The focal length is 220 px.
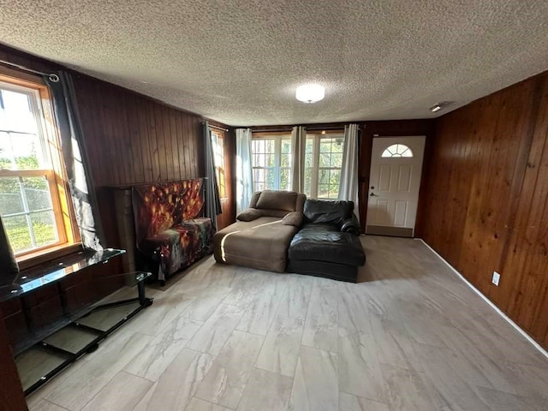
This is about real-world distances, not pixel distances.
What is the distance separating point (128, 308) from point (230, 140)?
368 centimetres

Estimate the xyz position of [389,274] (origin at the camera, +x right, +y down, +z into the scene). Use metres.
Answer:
(1.47, 0.88, 2.81)

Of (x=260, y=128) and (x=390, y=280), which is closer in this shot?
(x=390, y=280)

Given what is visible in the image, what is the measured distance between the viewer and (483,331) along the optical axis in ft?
6.08

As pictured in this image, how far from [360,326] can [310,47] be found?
88.7 inches

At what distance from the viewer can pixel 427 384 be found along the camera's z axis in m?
1.40

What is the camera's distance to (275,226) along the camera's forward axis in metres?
3.37

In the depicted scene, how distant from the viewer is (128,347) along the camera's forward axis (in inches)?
66.4

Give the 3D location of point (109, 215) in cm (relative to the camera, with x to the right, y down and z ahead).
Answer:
(-176, 11, 235)

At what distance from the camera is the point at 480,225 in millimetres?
2502

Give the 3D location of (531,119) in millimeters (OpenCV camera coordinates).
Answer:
(2276, -761, 1947)

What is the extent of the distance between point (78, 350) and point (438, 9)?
3179 millimetres

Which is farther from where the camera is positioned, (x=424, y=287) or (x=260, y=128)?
(x=260, y=128)

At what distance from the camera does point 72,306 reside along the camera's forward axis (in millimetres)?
1945

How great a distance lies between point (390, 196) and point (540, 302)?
266 cm

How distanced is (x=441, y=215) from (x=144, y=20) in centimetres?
418

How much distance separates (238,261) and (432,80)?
2943 millimetres

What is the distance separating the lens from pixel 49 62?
181cm

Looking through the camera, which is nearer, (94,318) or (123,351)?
(123,351)

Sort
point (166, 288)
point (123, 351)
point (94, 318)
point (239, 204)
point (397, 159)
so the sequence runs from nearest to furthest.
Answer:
point (123, 351) → point (94, 318) → point (166, 288) → point (397, 159) → point (239, 204)

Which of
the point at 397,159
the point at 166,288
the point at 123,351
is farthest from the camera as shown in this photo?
the point at 397,159

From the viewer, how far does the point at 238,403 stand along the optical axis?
1.29m

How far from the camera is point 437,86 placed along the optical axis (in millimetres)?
2260
